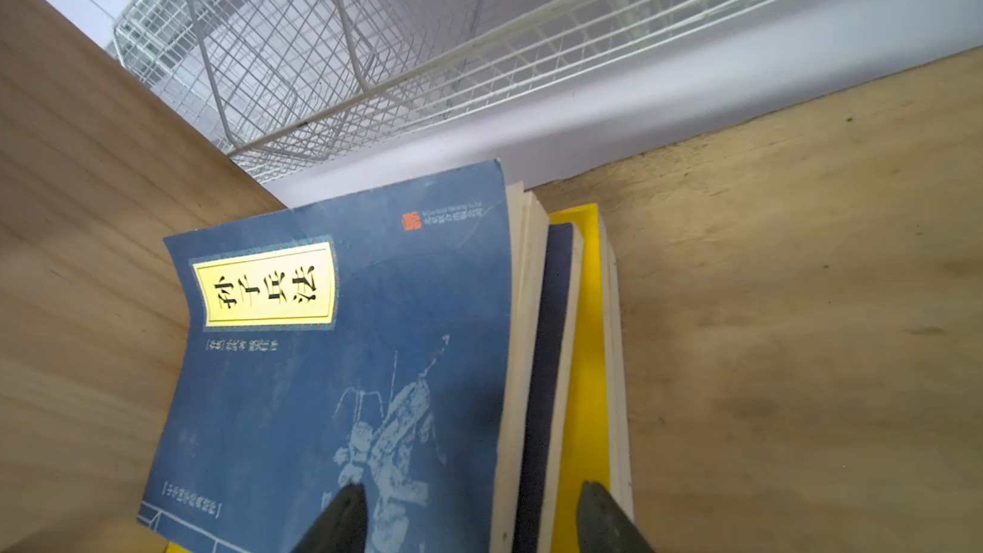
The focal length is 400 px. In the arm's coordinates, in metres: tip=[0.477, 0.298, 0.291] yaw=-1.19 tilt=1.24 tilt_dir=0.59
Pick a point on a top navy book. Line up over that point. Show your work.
Top navy book: at (336, 378)
Going straight down, the gripper lands at: (489, 517)
Gap right in the picture: about -0.056 m
Gap up in the picture: about 0.046 m
Picture right, in the arm's axes = (cos(yaw), sin(yaw)) = (cos(-1.19), sin(-1.19)) = (0.372, -0.928)
Picture up, in the arm's axes = (-sin(yaw), cos(yaw)) = (0.928, 0.372)
Move = gap right * picture right + gap up * picture up = -0.056 * (0.372, -0.928) + 0.046 * (0.928, 0.372) = (0.022, 0.069) m
Goal = tip + move = (0.477, 0.298) + (0.022, 0.069) = (0.499, 0.367) m
Length of the move = sqrt(0.022^2 + 0.069^2) = 0.072 m
Lined up to begin with (within 0.02 m)? 0.072 >= 0.02, so no
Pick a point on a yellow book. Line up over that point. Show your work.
Yellow book: at (585, 366)
Going straight down, the gripper lands at: (489, 517)
Gap right in the picture: about 0.028 m
Gap up in the picture: about 0.040 m
Picture right, in the arm's axes = (cos(yaw), sin(yaw)) = (cos(-1.19), sin(-1.19)) = (0.372, -0.928)
Picture up, in the arm's axes = (-sin(yaw), cos(yaw)) = (0.928, 0.372)
Move = gap right * picture right + gap up * picture up = 0.028 * (0.372, -0.928) + 0.040 * (0.928, 0.372) = (0.048, -0.011) m
Goal = tip + move = (0.477, 0.298) + (0.048, -0.011) = (0.525, 0.287) m
Length of the move = sqrt(0.048^2 + (-0.011)^2) = 0.049 m
Lined up to begin with (within 0.02 m)? 0.049 >= 0.02, so no
